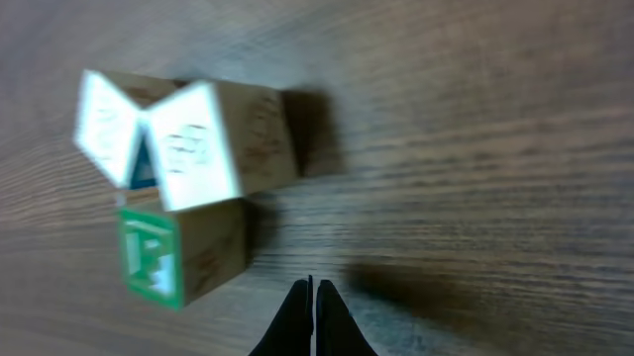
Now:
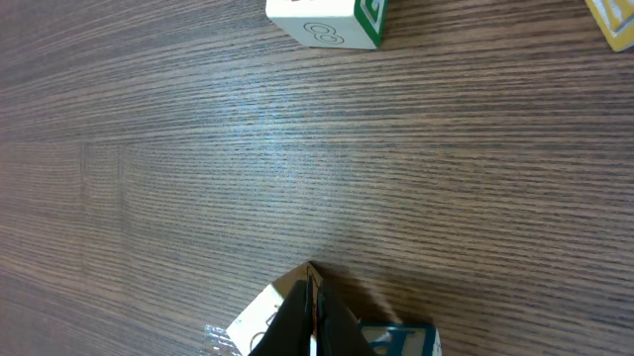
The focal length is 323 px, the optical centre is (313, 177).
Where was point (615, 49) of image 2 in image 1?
out of view
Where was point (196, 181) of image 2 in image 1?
[80, 57]
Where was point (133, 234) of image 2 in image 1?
[54, 139]
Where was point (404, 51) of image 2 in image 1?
out of view
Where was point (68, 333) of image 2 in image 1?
[39, 261]
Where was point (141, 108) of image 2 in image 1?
[29, 13]
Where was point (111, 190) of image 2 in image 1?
[31, 106]
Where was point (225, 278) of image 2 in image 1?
hidden
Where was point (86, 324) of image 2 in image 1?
[47, 245]
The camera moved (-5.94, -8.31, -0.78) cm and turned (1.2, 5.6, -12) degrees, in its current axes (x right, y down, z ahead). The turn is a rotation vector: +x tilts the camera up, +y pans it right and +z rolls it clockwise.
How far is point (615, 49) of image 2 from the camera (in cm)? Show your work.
Match in image 1: out of view, so can't triangulate
Depth ≈ 8.8 cm
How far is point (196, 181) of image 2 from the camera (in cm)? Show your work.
Match in image 1: (80, 57)
Lens distortion: small
Without the rotation = (80, 57) rotated by (-1.2, -5.6, 12) degrees = (64, 4)
Parallax in y = 4 − 181 = -177 px
Pixels from centre = 4 − 177 = -173 px
Depth = (focal length × move down − pixels from centre × move ahead) ÷ parallax = (323 × (-8.31) − (-173) × (-0.78)) ÷ (-177) = (-2684.13 − 134.94) ÷ (-177) = -2819.07 ÷ (-177) = 15.9 cm
